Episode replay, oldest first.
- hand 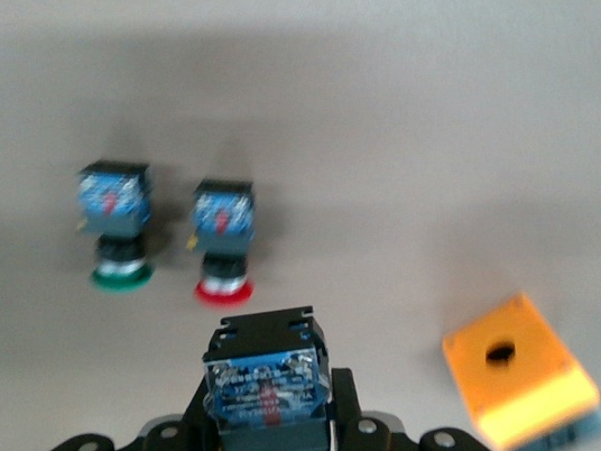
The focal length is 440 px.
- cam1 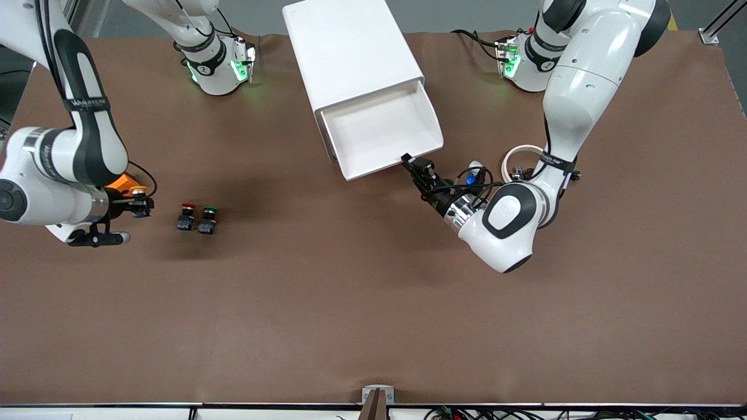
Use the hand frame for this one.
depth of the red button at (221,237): 270 mm.
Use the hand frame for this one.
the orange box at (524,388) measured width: 74 mm.
